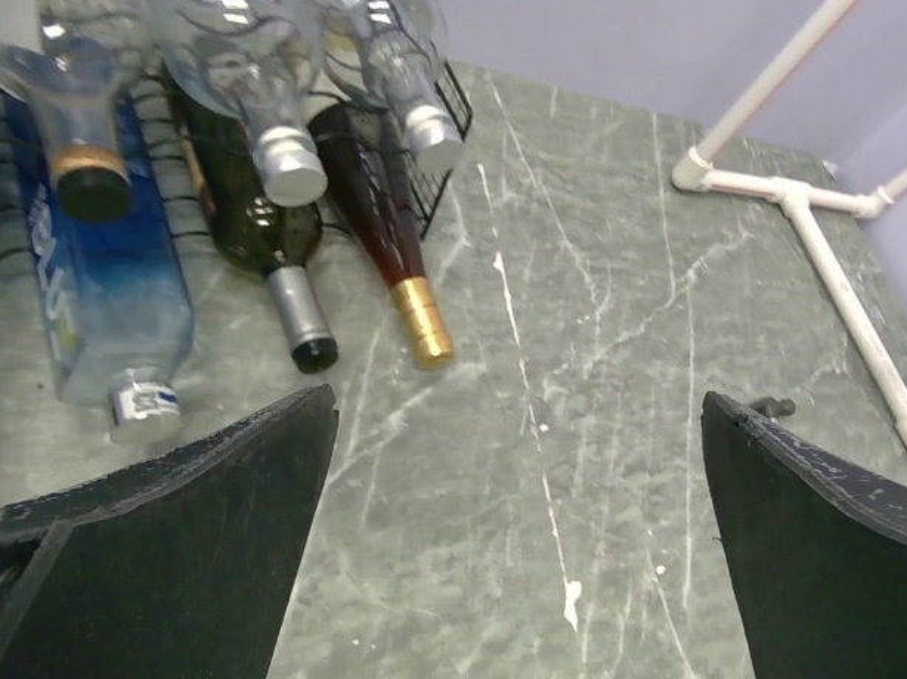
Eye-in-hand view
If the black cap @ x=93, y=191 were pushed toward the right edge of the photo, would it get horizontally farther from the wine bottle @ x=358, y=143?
No.

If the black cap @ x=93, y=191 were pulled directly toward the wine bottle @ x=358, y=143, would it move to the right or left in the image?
Right.

